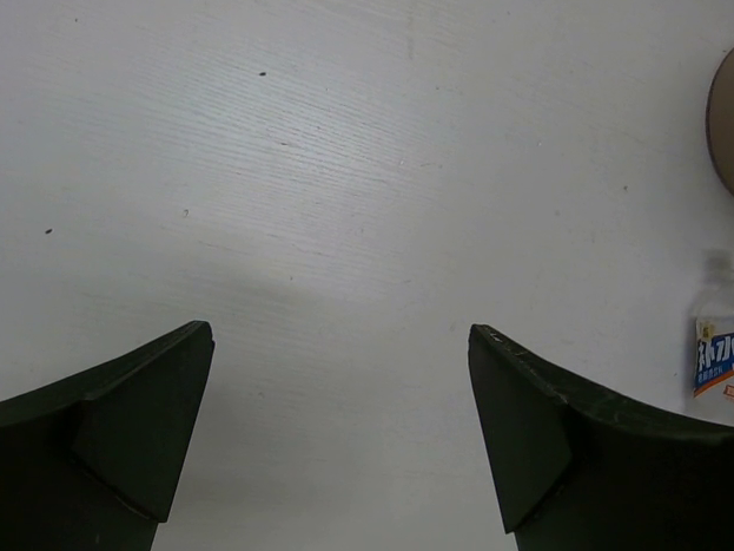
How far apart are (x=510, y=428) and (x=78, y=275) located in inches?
10.07

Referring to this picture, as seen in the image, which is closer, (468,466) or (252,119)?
(252,119)

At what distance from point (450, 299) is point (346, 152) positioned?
0.412ft

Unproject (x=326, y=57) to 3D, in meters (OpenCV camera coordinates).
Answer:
(-0.026, -0.142, 0.300)

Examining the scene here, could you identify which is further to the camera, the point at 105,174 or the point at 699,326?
the point at 699,326

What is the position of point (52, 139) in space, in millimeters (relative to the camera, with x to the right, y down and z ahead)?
(-178, -77, 255)

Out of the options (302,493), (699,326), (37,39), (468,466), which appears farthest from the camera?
(699,326)

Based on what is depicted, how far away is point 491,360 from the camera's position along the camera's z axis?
124 millimetres

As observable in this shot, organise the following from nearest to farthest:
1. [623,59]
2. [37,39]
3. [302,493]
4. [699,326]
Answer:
[37,39]
[302,493]
[623,59]
[699,326]

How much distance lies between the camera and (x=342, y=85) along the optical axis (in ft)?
1.00

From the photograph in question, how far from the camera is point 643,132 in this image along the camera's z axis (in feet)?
1.25

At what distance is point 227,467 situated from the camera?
0.959ft

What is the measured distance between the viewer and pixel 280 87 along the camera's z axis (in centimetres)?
29.2

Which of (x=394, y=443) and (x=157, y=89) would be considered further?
(x=394, y=443)

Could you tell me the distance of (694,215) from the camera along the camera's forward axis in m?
0.40

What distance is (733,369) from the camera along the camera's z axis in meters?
0.38

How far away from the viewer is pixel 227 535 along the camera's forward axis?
0.29 metres

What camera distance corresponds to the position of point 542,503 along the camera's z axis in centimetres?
9.1

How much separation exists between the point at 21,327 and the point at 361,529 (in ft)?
0.83

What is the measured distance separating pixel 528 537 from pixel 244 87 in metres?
0.28

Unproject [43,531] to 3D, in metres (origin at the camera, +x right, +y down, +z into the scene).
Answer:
(-0.052, 0.041, 0.071)

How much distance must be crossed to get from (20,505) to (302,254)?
24.1 cm

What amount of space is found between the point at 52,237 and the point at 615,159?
402 mm
